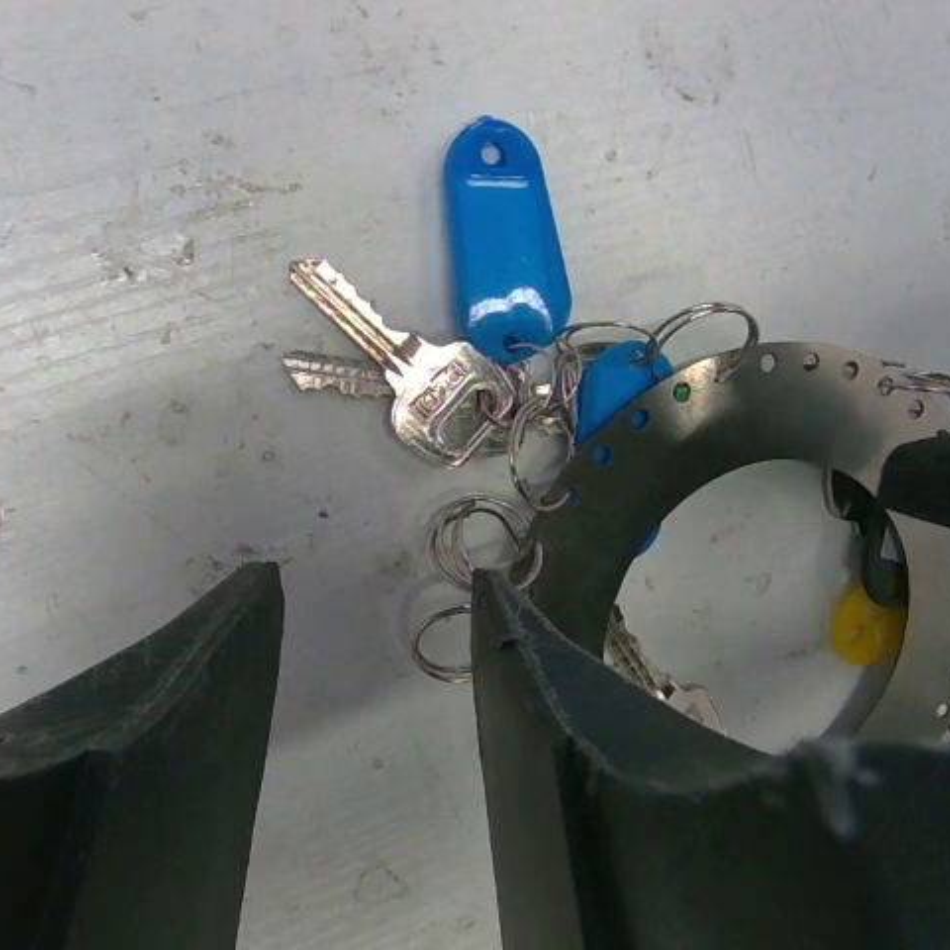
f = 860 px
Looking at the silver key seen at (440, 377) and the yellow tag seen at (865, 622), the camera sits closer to the silver key.
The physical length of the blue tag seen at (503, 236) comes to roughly 0.050 m.
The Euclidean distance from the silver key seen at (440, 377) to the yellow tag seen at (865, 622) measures 0.132 m.
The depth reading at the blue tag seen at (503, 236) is 0.176 m.
